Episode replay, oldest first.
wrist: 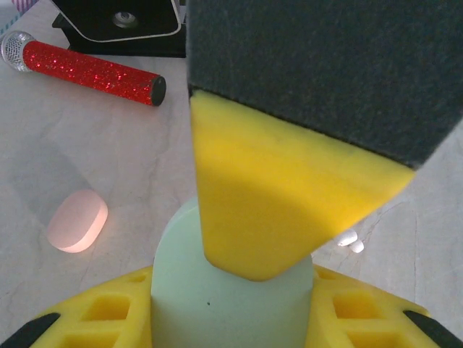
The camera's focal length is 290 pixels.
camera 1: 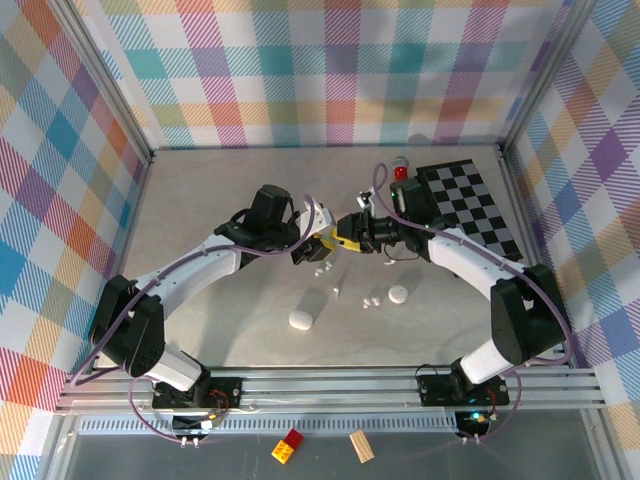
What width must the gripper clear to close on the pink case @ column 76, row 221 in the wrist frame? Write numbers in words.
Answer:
Four centimetres
